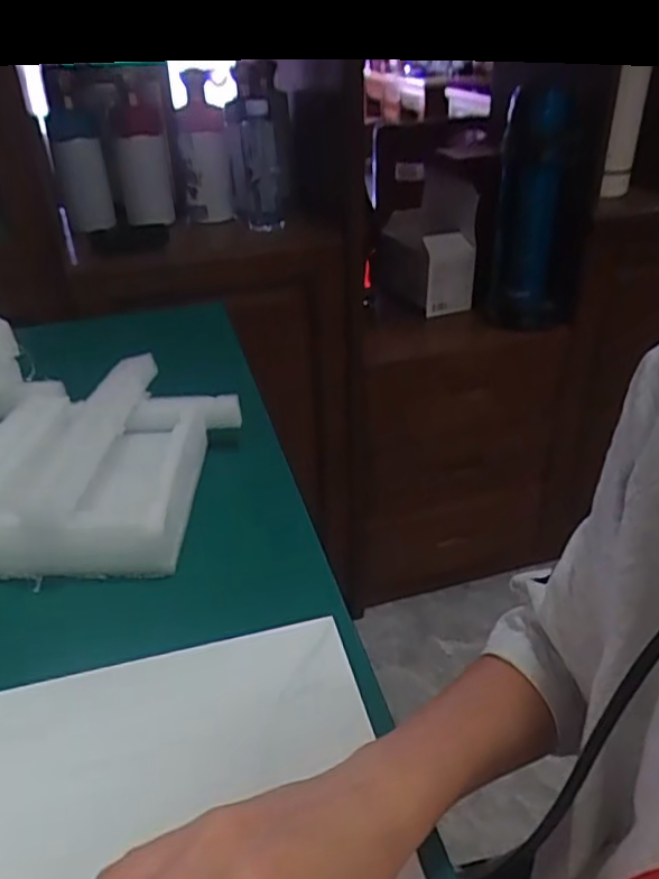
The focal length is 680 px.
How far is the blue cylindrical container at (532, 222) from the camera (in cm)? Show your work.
Endpoints: (553, 86), (530, 328)
Physical size ≈ 41.2 cm
Size in the image = √((553 - 530)² + (328 - 86)²) = 243 px
Depth = focal length × physical size / size in the image = 680 × 41.2 / 243 = 115.3 cm
